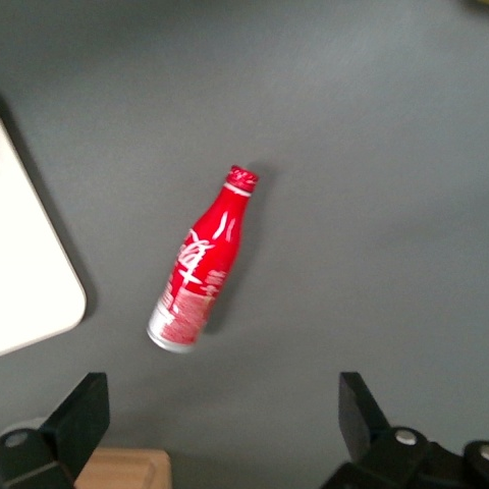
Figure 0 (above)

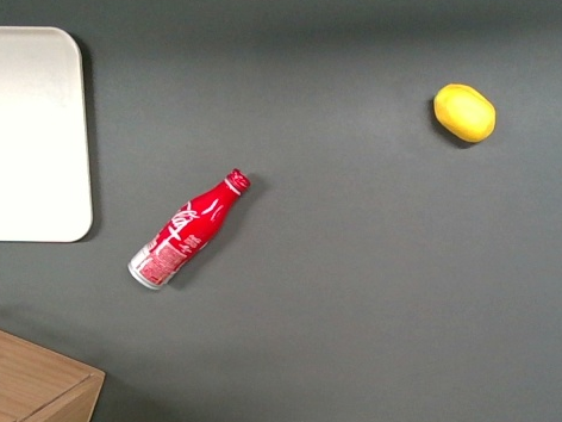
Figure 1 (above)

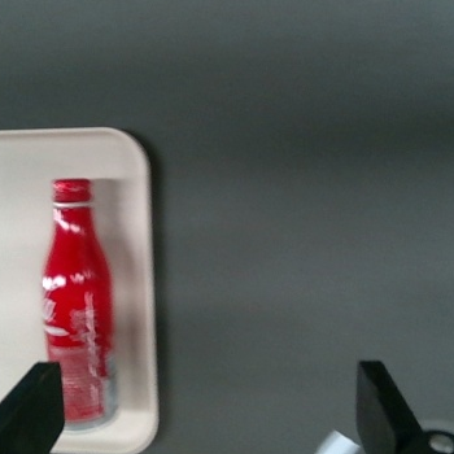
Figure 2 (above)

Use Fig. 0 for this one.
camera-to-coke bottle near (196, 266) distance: 35.0 cm.
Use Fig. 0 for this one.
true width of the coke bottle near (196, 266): 4.9 cm.
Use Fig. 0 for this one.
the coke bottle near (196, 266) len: 18.7 cm.
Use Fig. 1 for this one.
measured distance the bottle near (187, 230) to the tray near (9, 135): 28.2 cm.
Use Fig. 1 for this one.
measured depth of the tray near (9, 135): 59.9 cm.
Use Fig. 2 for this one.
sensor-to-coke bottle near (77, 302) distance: 38.0 cm.
